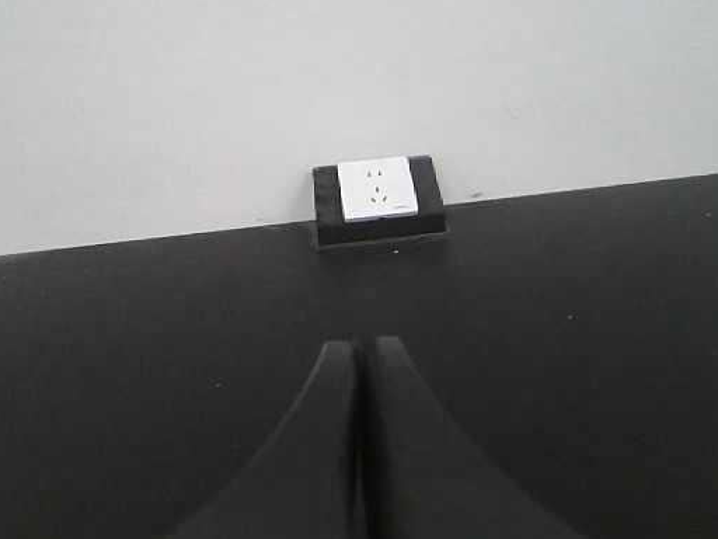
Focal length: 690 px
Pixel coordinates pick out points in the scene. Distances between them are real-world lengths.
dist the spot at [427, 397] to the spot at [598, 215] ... 73.5 centimeters
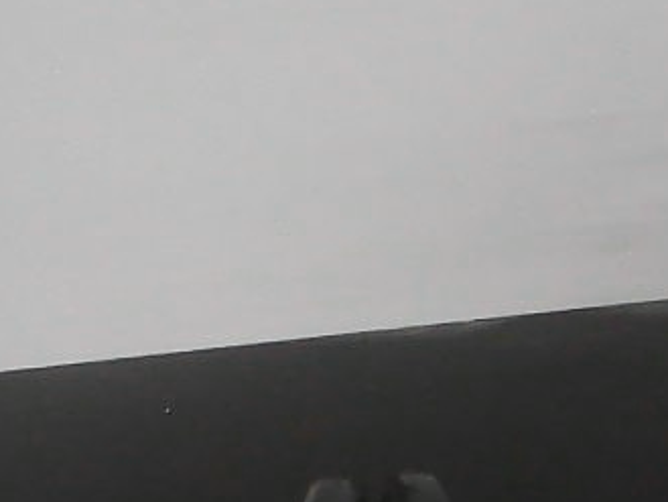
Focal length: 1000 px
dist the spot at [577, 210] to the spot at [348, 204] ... 19.5 centimeters
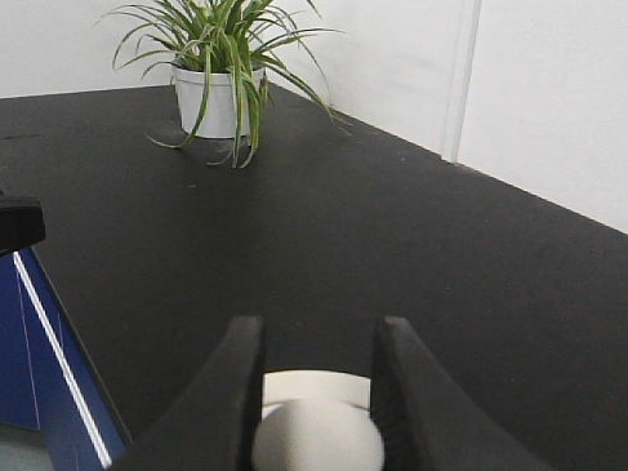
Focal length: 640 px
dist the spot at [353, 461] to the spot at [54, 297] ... 68.2 centimeters
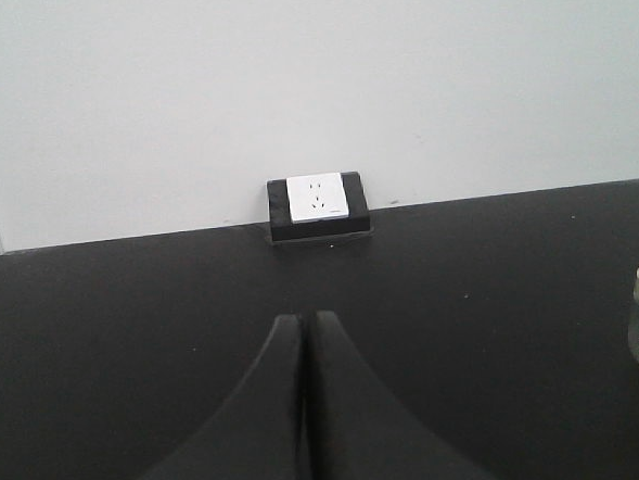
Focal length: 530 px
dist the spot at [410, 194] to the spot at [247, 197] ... 25.9 centimeters
